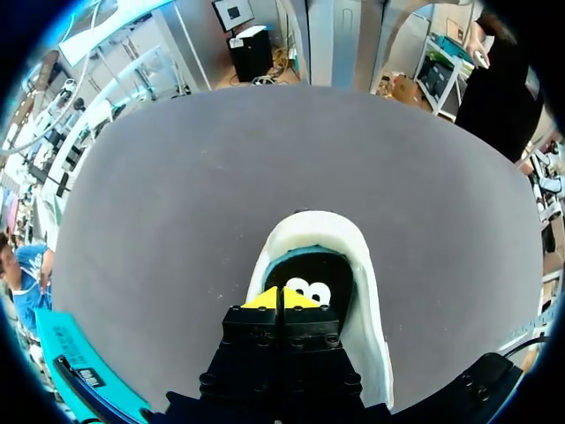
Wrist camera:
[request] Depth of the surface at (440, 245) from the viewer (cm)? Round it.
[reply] ~17 cm
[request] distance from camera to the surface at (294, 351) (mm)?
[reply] ~60 mm
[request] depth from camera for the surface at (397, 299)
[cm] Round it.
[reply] ~16 cm
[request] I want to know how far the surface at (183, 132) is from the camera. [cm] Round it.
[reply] ~30 cm
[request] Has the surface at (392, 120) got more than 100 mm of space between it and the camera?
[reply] yes
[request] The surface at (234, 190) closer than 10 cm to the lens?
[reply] no
